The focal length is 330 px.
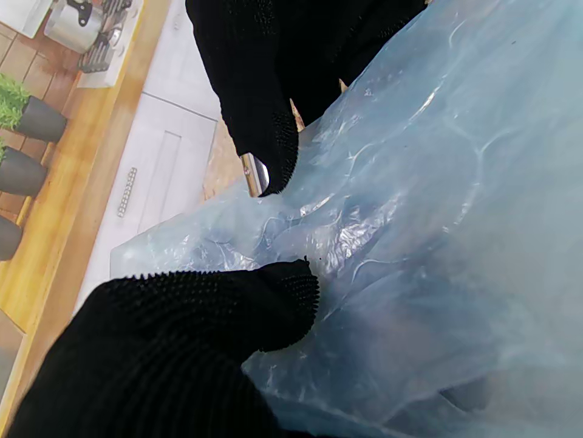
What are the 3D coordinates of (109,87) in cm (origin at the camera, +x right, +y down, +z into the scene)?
(-27.4, -19.7, 47.0)

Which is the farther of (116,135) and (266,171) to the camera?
(116,135)

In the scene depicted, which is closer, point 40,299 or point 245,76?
point 245,76

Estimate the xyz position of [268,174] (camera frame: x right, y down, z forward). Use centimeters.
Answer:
(-0.8, -1.5, 11.5)

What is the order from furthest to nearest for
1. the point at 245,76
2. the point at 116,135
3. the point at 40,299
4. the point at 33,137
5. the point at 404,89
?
the point at 116,135 > the point at 33,137 > the point at 40,299 > the point at 404,89 > the point at 245,76

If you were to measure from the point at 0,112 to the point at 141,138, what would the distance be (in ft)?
0.573

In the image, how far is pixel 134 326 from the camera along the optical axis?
2.22 inches

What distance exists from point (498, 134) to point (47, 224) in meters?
0.446

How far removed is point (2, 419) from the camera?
0.969 feet

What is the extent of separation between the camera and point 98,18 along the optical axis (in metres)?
0.485

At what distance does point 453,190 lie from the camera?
116 millimetres

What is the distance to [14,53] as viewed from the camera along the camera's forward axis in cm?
39.0

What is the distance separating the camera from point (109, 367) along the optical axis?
0.046m

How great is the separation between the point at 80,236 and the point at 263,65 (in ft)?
1.302

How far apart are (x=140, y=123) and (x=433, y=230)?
0.488 metres

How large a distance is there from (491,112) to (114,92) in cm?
51.0

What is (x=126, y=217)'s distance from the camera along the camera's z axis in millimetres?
437

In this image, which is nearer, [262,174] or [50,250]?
[262,174]

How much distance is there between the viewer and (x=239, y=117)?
10.8cm

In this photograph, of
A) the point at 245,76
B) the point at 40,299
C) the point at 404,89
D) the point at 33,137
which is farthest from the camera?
the point at 33,137

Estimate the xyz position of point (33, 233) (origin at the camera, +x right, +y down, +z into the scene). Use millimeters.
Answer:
(-309, 17, 357)

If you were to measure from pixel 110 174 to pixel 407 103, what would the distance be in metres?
0.429

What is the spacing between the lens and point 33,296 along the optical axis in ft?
1.121
